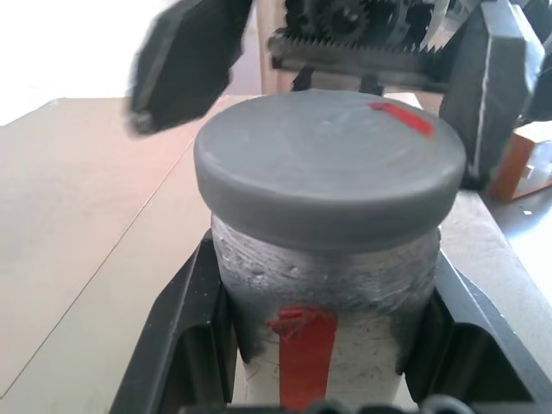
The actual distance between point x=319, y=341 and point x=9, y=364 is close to 293 mm.
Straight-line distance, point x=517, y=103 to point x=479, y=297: 38 mm.
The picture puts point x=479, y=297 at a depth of 65 mm.
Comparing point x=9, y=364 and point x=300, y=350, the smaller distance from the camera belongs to point x=300, y=350.
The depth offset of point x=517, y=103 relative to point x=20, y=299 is -235 mm.
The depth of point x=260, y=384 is 75 mm.
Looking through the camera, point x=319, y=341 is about 62 mm away.
